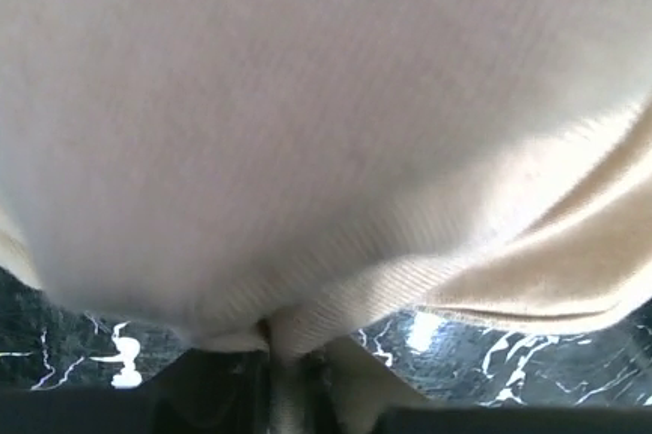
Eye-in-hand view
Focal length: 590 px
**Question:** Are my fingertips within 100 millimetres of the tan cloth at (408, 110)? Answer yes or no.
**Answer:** Yes.

